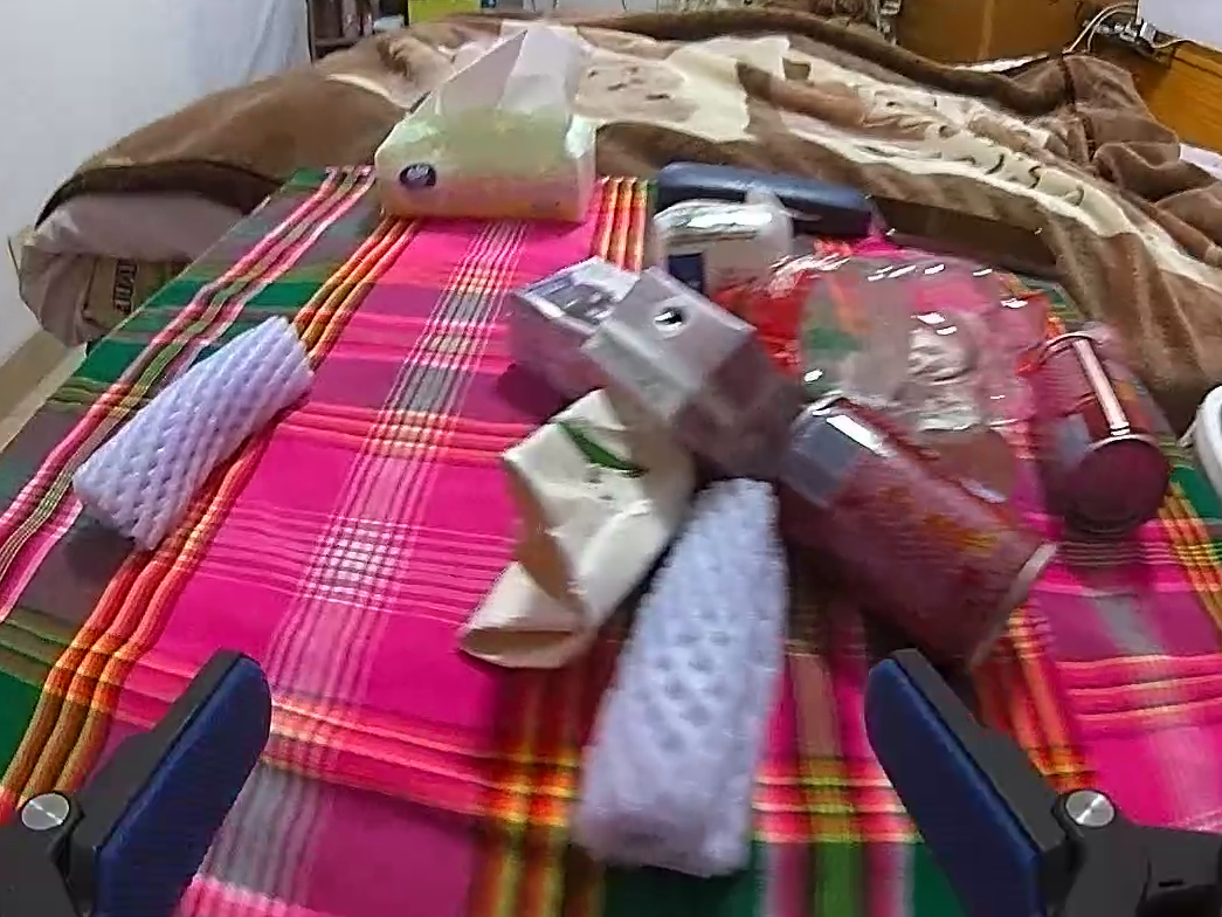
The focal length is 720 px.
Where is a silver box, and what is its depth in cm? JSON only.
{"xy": [674, 354], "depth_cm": 20.5}
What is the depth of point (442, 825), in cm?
15.4
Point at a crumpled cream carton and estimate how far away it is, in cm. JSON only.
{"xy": [580, 530], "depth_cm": 17.3}
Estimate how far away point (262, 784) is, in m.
0.16
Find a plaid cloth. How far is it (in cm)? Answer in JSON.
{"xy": [393, 518], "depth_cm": 23.8}
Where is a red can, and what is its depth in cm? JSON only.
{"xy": [908, 542], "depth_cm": 18.0}
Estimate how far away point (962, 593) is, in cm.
16.8
